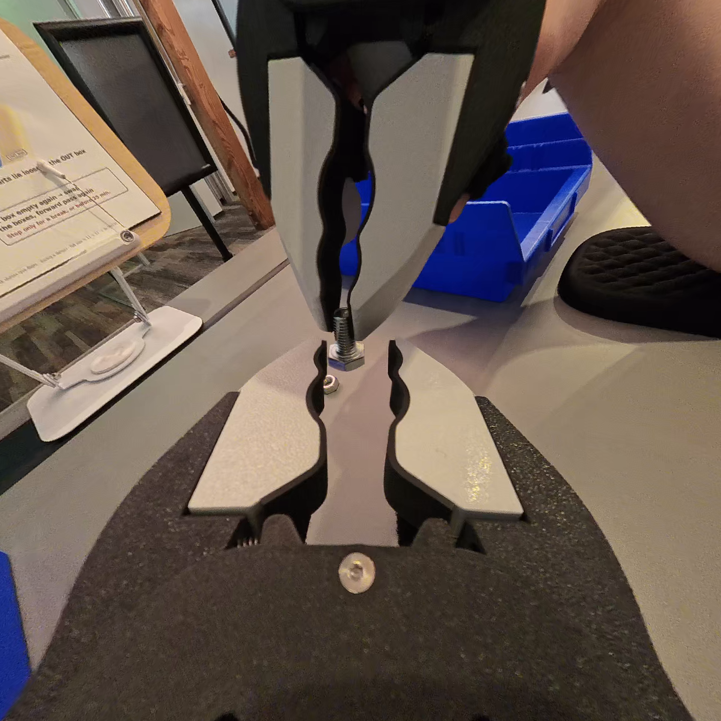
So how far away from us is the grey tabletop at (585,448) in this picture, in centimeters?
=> The camera is 19 cm from the grey tabletop at (585,448).
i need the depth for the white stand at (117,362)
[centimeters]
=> Around 41 cm.
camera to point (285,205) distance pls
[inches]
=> I'd estimate 4 in.
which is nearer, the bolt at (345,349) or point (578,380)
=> Closer: the bolt at (345,349)
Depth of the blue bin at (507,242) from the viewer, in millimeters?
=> That's 243 mm.
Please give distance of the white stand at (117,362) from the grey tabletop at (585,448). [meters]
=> Roughly 0.52 m in a straight line.
